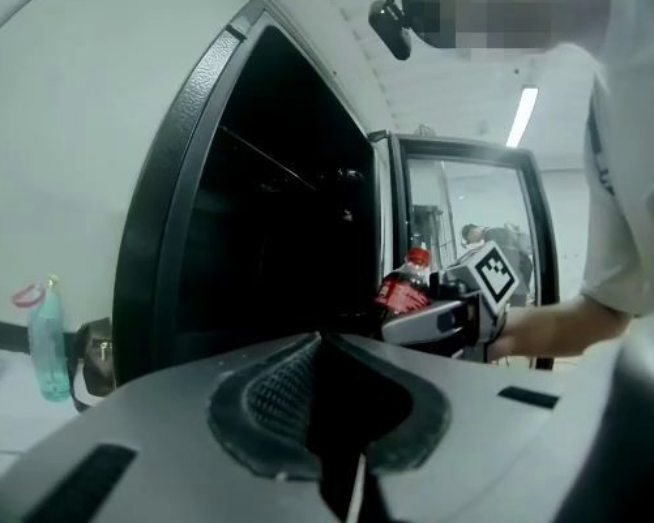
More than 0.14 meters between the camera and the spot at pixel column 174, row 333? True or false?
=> False.
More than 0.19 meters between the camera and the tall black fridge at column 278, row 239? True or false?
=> True.
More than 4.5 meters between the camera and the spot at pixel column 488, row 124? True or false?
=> False.
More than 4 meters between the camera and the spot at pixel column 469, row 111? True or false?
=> False.
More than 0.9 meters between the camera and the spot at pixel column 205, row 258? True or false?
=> False.
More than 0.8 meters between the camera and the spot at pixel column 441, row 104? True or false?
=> True.
